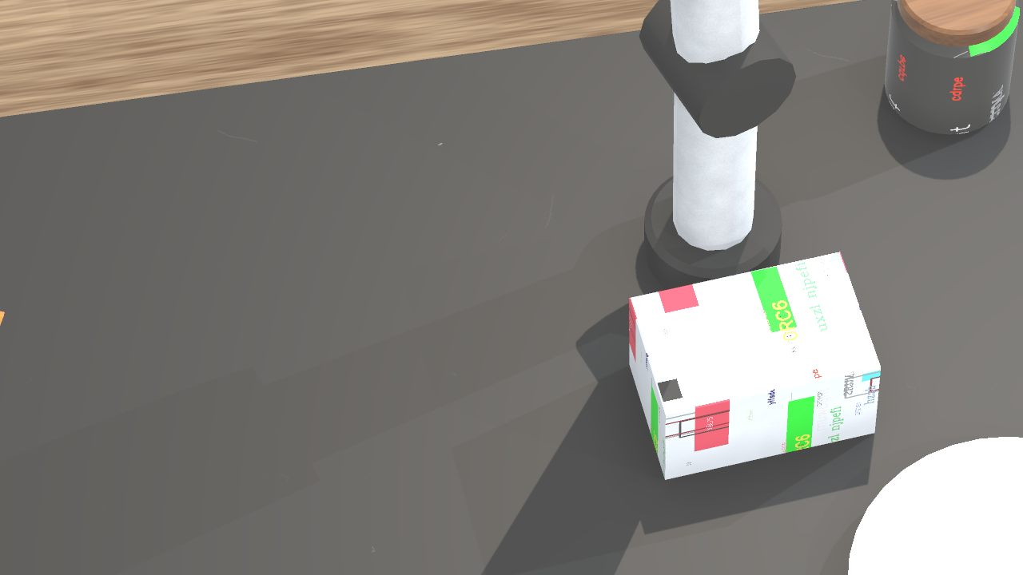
From where this photo was taken, how far away is the box located at [753, 365]?
(A) 2.14 m (B) 3.33 m

(A)

What's the camera's distance to the point at [980, 72]?
(A) 3.17 m (B) 2.26 m

(B)

Where along the depth axis is the point at [711, 216], counting from the camera?
(A) 4.32 m (B) 3.08 m (C) 1.57 m (D) 2.20 m

(D)

What's the distance to the point at [819, 300] from the camera position?
(A) 4.08 m (B) 2.16 m

(B)

